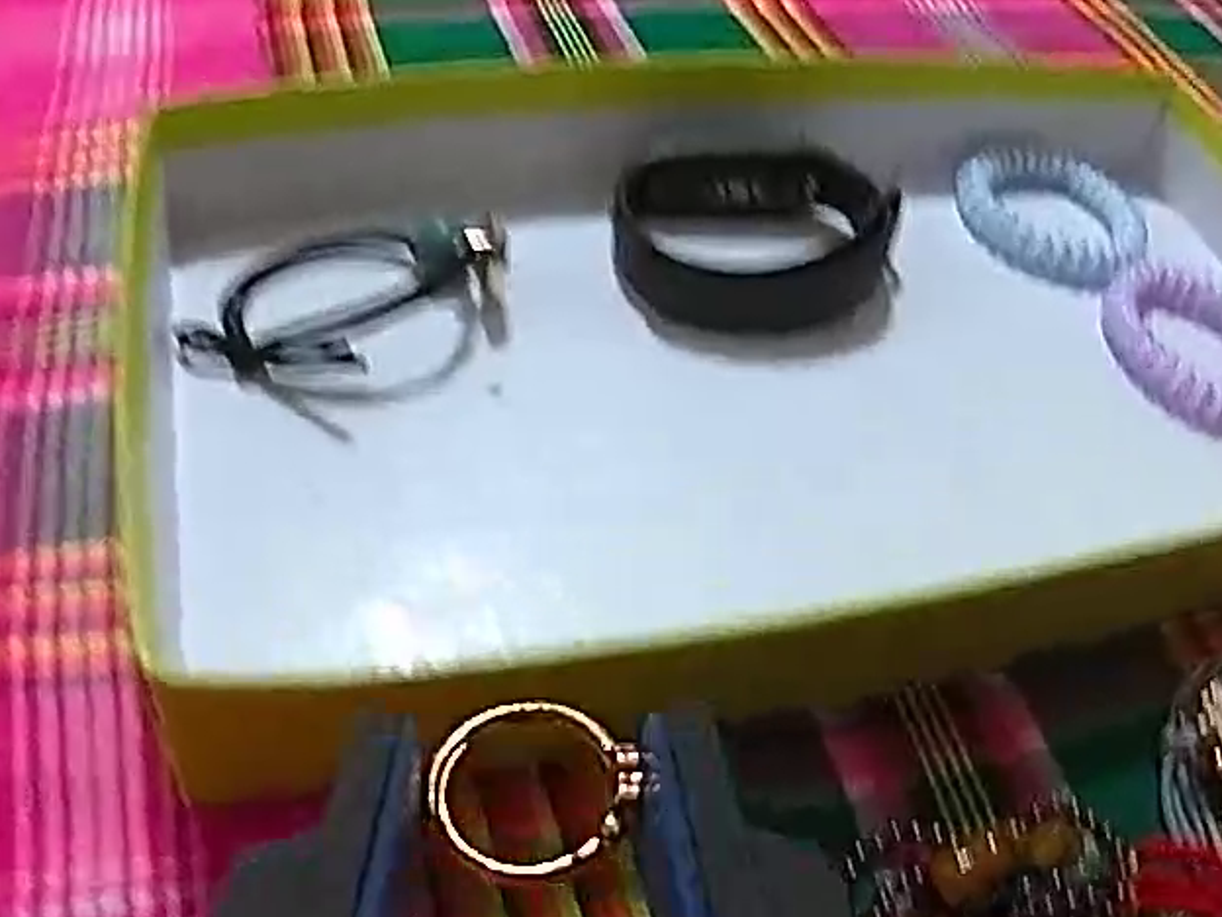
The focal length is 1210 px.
To remove the black wristband from the shot by discarding one half, left or right, which half goes?
right
Could the gripper sweep through the whole right half of the photo and hit the black wristband?
yes
